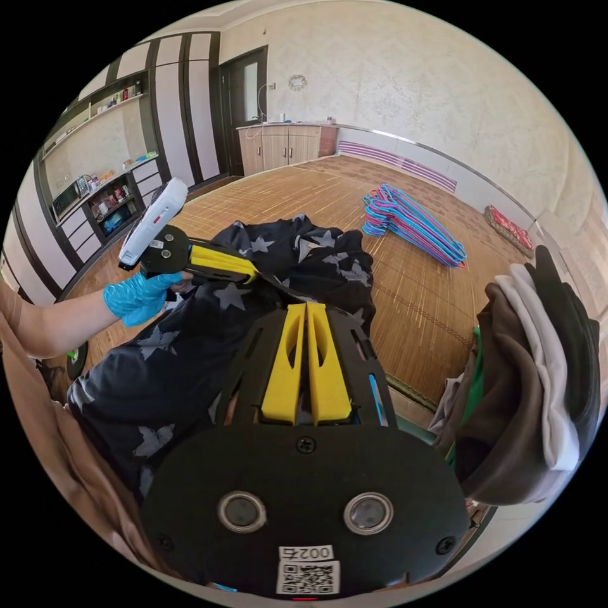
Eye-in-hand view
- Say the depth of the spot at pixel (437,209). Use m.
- Approx. 0.855 m
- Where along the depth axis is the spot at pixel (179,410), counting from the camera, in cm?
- Approx. 20.2 cm
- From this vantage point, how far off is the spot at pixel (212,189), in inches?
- Approx. 89.8 in
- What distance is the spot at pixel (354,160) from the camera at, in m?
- Approx. 1.415 m
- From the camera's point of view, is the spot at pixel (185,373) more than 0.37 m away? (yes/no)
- No
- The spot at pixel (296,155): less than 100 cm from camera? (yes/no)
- No
